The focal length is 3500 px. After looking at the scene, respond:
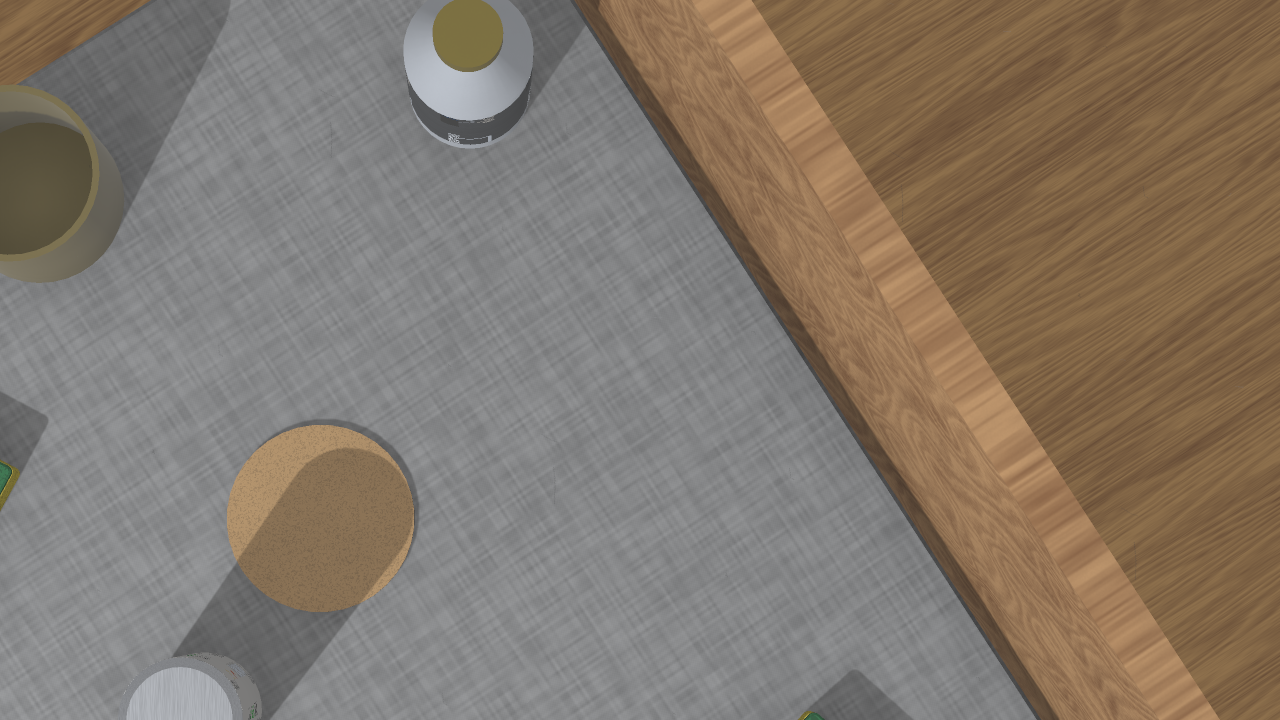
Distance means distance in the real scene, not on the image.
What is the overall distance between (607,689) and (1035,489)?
32.4 cm

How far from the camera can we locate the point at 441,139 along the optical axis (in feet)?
5.36

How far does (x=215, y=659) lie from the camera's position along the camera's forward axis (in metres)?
1.55

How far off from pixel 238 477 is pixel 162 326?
0.260 ft

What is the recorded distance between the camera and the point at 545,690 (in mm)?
1625

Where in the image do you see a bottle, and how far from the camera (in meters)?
[469,69], 1.484 meters

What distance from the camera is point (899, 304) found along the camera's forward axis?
137.4cm

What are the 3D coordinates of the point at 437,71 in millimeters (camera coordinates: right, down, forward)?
(-87, -124, 1506)

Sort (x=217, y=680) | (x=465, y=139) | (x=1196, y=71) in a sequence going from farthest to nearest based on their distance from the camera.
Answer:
1. (x=1196, y=71)
2. (x=465, y=139)
3. (x=217, y=680)

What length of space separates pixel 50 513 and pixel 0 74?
764 mm

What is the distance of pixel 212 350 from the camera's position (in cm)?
162.9

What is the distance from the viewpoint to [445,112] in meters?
1.53

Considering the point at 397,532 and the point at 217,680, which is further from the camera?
the point at 397,532

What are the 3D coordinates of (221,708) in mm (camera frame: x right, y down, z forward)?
(-178, 148, 1485)

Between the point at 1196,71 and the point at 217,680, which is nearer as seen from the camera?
the point at 217,680

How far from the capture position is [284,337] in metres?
1.63

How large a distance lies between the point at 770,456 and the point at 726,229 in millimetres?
130

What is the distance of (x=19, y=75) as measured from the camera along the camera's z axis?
2.32 meters
